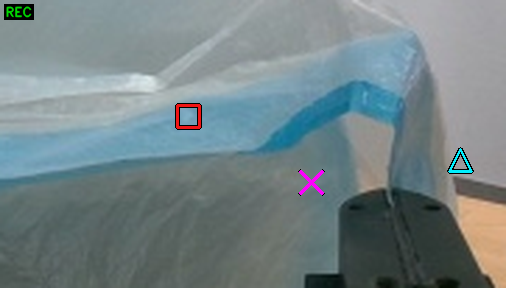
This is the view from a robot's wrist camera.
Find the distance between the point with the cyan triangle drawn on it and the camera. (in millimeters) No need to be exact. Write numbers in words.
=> One thousand nine hundred thirty-seven millimetres.
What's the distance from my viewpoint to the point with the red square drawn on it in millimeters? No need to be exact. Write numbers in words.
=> One hundred twenty-eight millimetres.
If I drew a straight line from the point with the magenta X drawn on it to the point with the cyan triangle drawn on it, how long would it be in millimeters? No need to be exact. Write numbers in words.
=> One thousand nine hundred sixteen millimetres.
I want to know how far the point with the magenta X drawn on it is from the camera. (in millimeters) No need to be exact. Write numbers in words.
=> One hundred forty-two millimetres.
